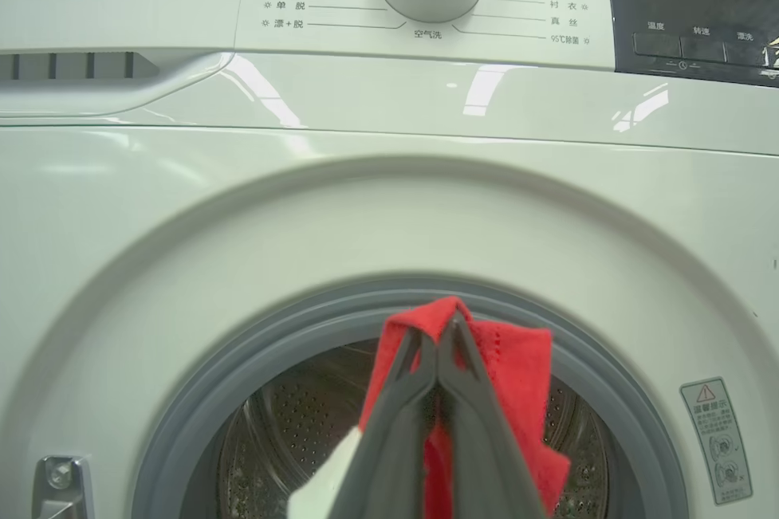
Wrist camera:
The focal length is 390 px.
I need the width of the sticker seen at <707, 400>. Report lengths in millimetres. 23mm
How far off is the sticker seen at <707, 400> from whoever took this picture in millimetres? 217mm
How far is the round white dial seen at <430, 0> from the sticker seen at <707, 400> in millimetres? 263mm
